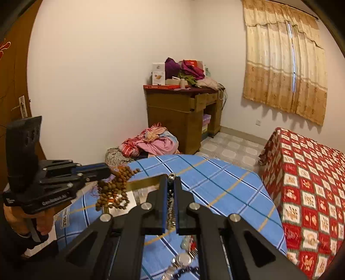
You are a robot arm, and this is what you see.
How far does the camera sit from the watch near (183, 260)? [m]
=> About 0.194 m from the camera.
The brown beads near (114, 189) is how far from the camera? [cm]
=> That's 19.6 cm.
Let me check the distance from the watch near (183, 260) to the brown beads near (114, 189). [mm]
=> The distance is about 198 mm.
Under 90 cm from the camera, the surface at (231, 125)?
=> no
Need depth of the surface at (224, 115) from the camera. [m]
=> Roughly 2.091 m.
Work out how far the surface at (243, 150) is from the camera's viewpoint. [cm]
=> 170.3 cm from the camera.
